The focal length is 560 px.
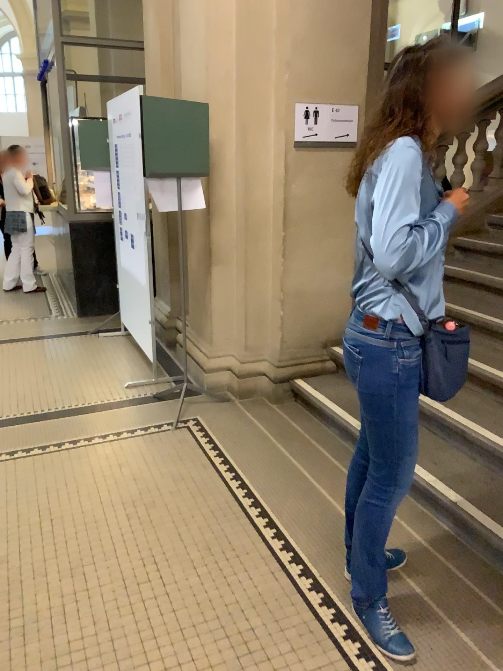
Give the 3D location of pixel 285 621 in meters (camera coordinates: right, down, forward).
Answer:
(0.11, 0.98, 1.91)

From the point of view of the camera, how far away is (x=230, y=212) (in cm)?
355

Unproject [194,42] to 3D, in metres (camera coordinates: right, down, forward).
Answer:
(-0.38, -1.88, 3.61)

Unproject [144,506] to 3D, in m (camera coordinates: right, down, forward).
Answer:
(-0.49, 0.78, 2.54)

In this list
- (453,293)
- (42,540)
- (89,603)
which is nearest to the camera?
(89,603)

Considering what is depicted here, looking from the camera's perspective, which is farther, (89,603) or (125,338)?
(125,338)

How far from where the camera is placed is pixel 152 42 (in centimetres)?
396

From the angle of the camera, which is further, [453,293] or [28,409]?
[453,293]

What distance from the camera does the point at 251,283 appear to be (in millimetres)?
3656

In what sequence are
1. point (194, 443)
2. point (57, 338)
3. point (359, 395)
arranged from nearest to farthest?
point (359, 395), point (194, 443), point (57, 338)

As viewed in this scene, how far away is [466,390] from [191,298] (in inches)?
80.6

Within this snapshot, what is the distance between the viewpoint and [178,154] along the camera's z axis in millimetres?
3174

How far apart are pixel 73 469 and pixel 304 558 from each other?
1285 millimetres

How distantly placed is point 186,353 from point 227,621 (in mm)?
2502

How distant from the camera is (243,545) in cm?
230

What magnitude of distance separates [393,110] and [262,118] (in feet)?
6.32

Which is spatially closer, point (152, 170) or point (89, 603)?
point (89, 603)

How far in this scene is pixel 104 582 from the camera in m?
2.09

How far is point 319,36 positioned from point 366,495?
258 centimetres

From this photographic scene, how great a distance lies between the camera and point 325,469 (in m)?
2.86

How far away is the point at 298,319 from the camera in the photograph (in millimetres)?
3611

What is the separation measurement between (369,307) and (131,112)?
264 centimetres

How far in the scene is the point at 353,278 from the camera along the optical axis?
5.69ft
